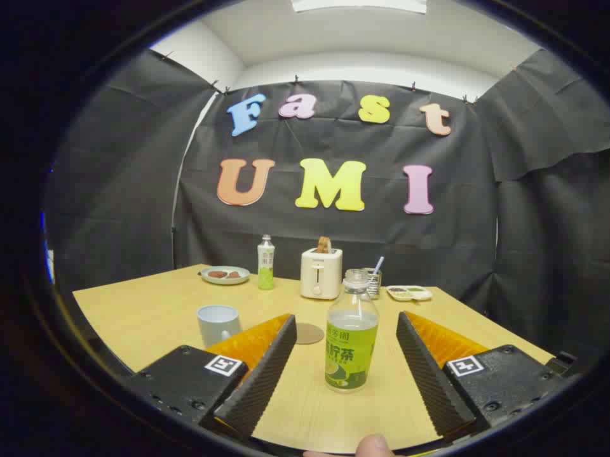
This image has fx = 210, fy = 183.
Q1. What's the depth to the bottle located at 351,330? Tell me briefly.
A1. Somewhere near 175 millimetres.

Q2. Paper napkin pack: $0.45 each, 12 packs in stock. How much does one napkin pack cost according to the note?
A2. $0.45 each

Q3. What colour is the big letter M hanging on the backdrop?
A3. The letter M is yellow.

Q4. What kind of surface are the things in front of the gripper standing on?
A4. They are standing on a light wooden table.

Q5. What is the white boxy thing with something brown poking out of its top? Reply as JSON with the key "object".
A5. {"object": "toaster"}

